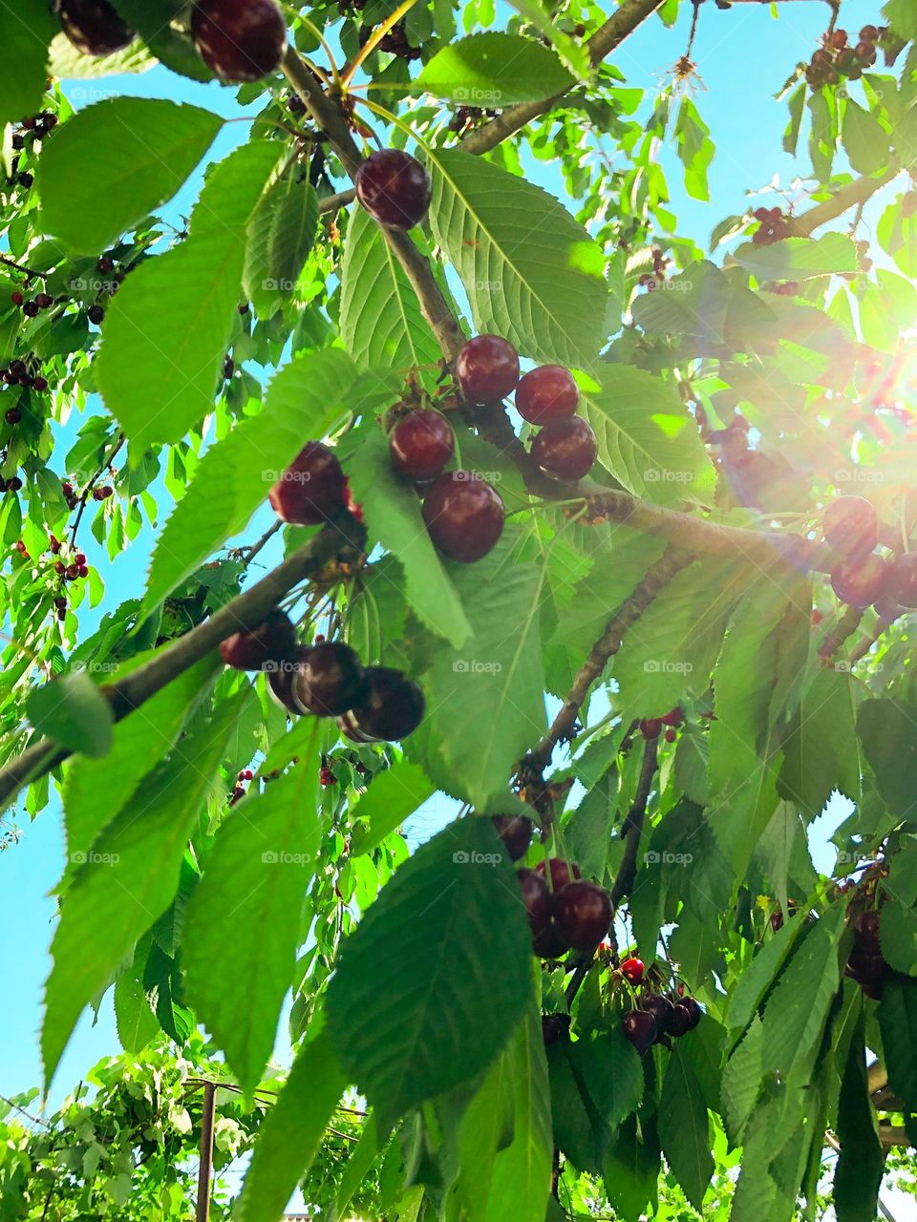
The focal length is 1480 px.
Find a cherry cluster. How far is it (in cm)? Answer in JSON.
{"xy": [328, 681], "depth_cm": 39.8}
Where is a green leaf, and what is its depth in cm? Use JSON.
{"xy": [130, 878], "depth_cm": 35.0}
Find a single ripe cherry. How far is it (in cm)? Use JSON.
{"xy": [462, 516], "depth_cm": 38.8}
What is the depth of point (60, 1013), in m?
0.334
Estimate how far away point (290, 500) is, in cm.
39.3
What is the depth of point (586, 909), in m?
0.525
